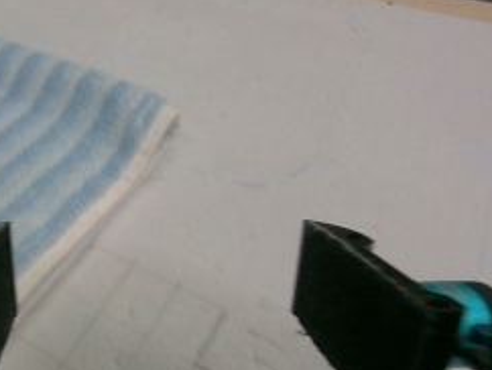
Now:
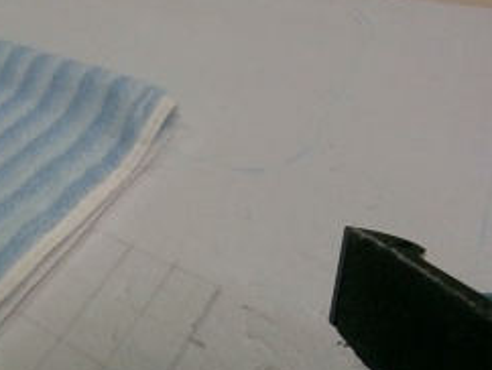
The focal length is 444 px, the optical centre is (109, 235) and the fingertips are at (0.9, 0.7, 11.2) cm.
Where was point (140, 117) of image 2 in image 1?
[140, 127]
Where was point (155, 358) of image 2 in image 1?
out of view
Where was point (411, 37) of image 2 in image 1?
[408, 47]
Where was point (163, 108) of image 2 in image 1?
[164, 118]
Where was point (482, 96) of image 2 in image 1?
[478, 112]
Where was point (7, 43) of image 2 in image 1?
out of view
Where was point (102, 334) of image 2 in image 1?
[106, 360]
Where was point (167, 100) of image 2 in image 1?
[168, 109]
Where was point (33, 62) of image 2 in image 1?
[25, 61]
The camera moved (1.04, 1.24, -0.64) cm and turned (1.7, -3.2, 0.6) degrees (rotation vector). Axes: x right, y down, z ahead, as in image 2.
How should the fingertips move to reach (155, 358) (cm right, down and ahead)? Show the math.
In image 1: out of view, so can't triangulate
Depth by eye ≈ 14.9 cm
Right of the camera = (x - centre x) × depth / focal length = (155 - 109) × 14.9 / 444 = 1.5 cm
Down from the camera = (y - centre y) × depth / focal length = (358 - 235) × 14.9 / 444 = 4.1 cm
Offset = (right, down, depth) - fingertips = (1.5, 4.1, 14.9) - (0.9, 0.7, 11.2) = (0.6, 3.4, 3.7) cm
Is that point where the fingertips would close? no
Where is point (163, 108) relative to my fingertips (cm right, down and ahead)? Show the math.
In image 1: (164, 118)
Lens distortion: small
Without the rotation = (164, 118) rotated by (-1.7, 3.2, -0.6) degrees = (188, 130)
Parallax in x = 188 - 163 = 25 px
Pixels from centre = 188 - 109 = 79 px
Depth = (focal length × move right - pixels from centre × move ahead) / parallax = (444 × 1.04 - 79 × (-0.64)) / 25 = (461.76 - (-50.56)) / 25 = 512.32 / 25 = 20.5 cm
Right of the camera = (x - centre x) × depth / focal length = (163 - 109) × 20.5 / 444 = 2.5 cm
Down from the camera = (y - centre y) × depth / focal length = (108 - 235) × 20.5 / 444 = -5.9 cm
Offset = (right, down, depth) - fingertips = (2.5, -5.9, 20.5) - (0.9, 0.7, 11.2) = (1.6, -6.6, 9.3) cm
Is that point where the fingertips would close? no
